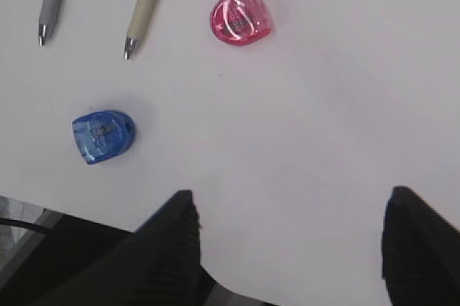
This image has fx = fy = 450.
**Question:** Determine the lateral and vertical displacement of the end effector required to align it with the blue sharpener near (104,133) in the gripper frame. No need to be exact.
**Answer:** Left 13 cm, down 8 cm.

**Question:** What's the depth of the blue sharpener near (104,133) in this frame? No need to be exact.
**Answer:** 33 cm.

